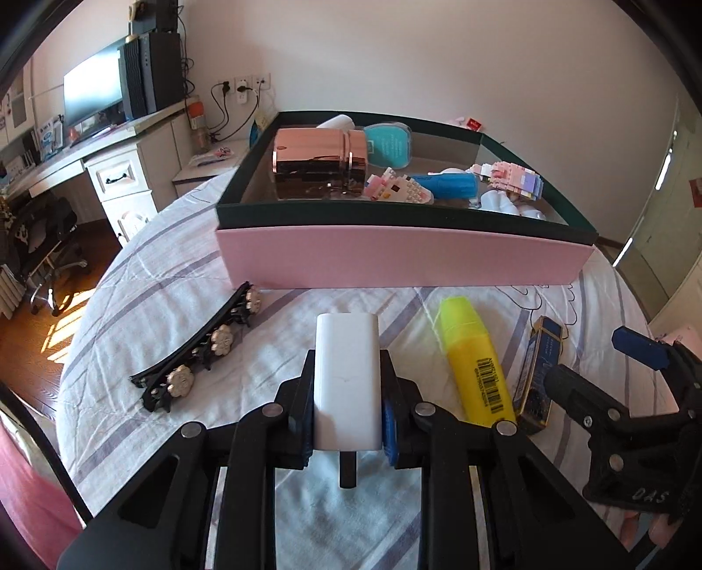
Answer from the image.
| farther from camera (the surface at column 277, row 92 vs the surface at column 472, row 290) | the surface at column 277, row 92 |
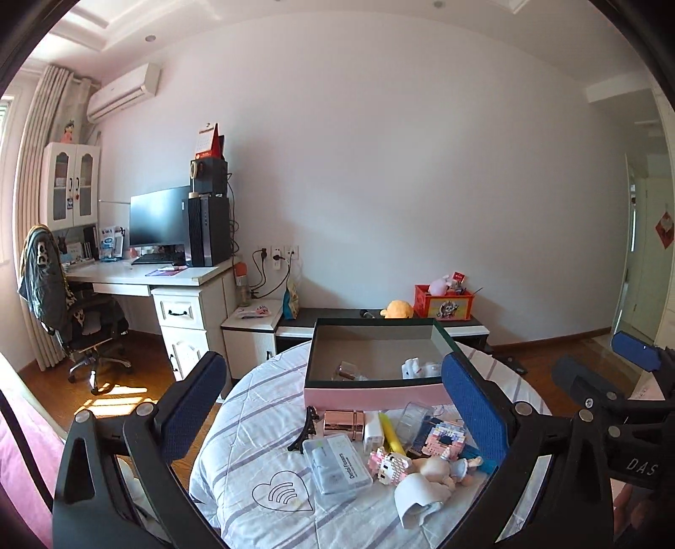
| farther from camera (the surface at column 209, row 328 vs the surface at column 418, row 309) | the surface at column 418, row 309 |
